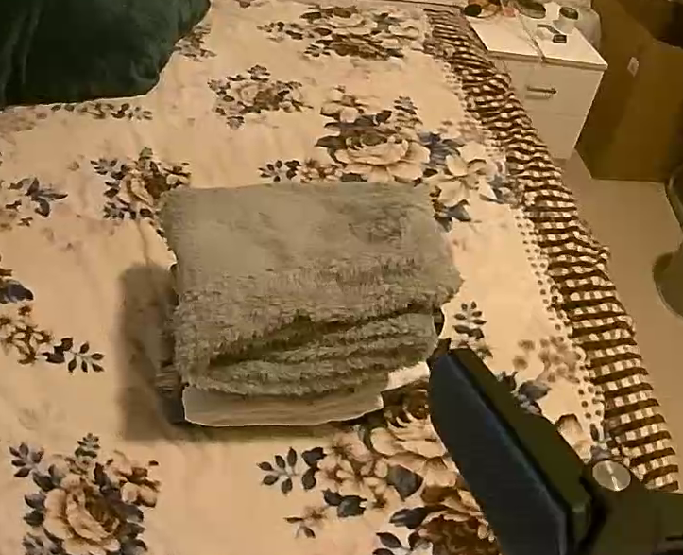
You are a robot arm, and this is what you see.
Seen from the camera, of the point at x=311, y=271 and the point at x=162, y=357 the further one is the point at x=162, y=357.
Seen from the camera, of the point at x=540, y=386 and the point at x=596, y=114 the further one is the point at x=596, y=114.
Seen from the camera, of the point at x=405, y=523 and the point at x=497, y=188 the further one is the point at x=497, y=188.
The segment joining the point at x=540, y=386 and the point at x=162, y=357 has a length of 54.5 cm.
